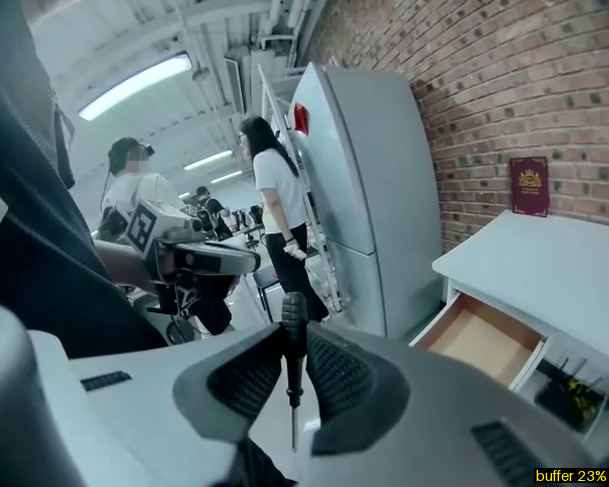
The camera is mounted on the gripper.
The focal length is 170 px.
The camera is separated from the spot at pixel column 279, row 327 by 10.3 centimeters.
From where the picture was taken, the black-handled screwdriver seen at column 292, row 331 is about 10.5 centimeters away.
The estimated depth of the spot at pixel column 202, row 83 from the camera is 155.8 centimeters.
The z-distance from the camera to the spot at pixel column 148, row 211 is 17.8 centimeters.
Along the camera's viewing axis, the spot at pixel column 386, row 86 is 60.0 centimeters out.
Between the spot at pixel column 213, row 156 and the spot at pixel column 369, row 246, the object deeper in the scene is the spot at pixel column 213, row 156.
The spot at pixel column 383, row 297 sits 82.0 centimeters from the camera.
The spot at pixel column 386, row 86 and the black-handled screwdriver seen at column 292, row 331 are 100.2 centimeters apart.
